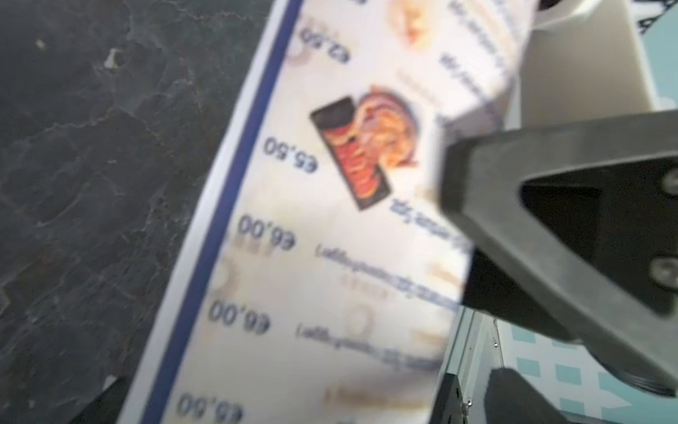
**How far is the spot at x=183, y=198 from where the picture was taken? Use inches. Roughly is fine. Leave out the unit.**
5

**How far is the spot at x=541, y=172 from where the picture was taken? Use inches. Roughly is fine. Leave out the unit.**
4

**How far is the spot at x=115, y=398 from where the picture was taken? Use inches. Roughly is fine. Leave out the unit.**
3

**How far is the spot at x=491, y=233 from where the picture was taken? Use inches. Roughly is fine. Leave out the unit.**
3

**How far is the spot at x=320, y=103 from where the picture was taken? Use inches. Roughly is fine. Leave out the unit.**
3

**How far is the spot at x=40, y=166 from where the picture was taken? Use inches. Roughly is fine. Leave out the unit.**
4

